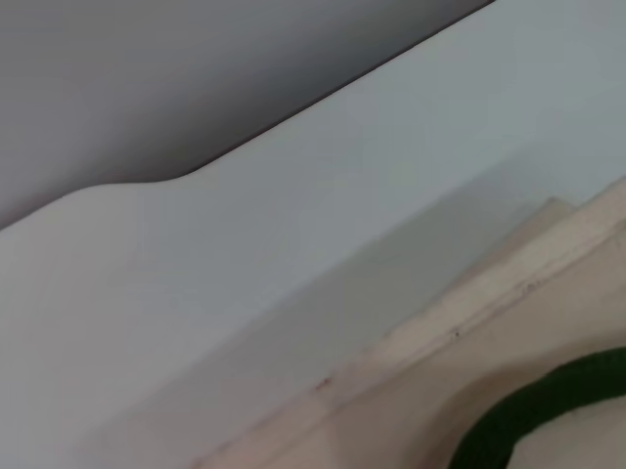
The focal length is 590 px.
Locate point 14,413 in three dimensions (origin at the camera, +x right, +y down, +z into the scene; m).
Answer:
(-0.126, 0.076, 0.259)

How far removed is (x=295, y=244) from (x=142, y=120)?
3.70 inches

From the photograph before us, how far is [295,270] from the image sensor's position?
276mm

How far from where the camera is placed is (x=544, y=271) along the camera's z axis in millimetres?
189

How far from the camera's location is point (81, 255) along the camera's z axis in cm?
28.8

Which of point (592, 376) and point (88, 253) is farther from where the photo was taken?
point (88, 253)

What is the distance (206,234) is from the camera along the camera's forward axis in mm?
288

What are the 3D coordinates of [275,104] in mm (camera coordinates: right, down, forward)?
(-17, -74, 331)

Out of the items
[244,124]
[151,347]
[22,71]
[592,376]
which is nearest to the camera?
[592,376]

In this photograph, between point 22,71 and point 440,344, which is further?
point 22,71

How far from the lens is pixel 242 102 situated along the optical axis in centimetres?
31.5

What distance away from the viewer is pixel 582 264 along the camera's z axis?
0.198 metres

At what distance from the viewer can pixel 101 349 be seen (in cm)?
26.9

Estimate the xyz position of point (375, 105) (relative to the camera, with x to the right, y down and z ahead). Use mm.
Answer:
(35, -68, 308)

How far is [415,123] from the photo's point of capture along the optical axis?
0.991 feet

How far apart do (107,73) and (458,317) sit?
173 millimetres

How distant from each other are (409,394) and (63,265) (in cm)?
18.1

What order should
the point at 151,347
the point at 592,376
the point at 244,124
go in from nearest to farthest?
the point at 592,376 → the point at 151,347 → the point at 244,124

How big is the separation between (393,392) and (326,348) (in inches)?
2.91

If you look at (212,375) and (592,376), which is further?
(212,375)

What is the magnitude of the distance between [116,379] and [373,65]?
0.222 m

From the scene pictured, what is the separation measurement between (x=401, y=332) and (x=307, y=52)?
0.180m

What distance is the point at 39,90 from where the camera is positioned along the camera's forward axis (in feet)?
0.787
